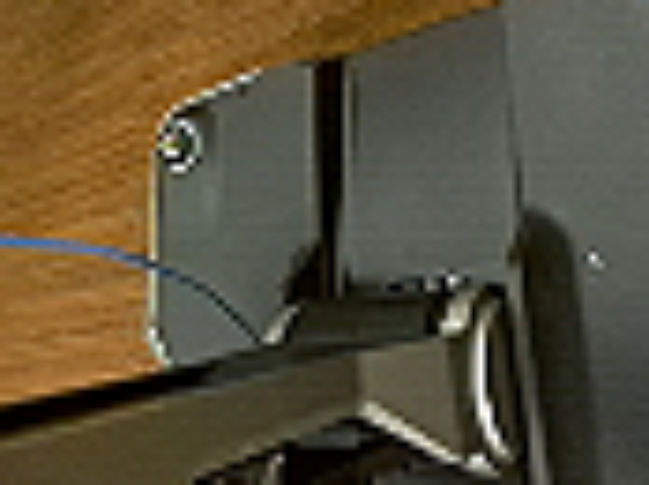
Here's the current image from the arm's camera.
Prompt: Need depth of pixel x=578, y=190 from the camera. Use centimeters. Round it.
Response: 46

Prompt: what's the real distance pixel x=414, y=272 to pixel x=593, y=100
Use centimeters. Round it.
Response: 21

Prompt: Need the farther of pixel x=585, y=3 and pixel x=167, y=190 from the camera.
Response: pixel x=167, y=190

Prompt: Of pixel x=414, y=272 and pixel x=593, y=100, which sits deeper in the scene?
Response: pixel x=414, y=272

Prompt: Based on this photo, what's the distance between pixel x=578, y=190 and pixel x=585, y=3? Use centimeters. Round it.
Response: 14

